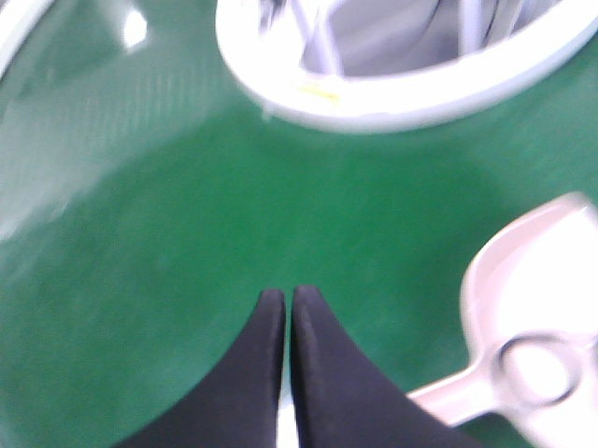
Input: Work out how far pixel (471, 225) is from the camera's viewpoint. Use centimeters.
Output: 45.1 cm, roughly.
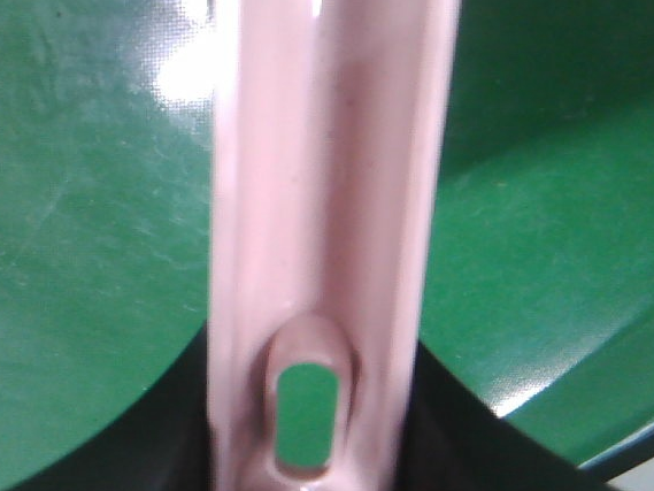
Input: Work out how far pixel (90, 185) is from the camera's viewpoint. Use centimeters.
Output: 18.5 cm, roughly.
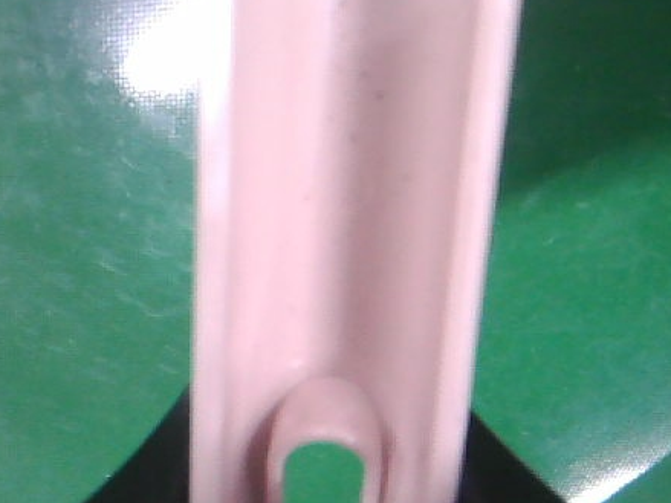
Input: Work out how far pixel (606, 450) is from the camera's viewpoint. Use centimeters.
Output: 21.0 cm, roughly.
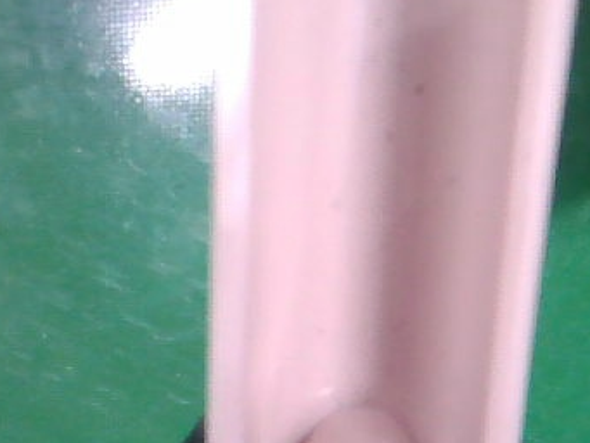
Input: Work out how far pixel (372, 205) is from the camera's viewpoint. Use centimeters.
Output: 12.1 cm, roughly.
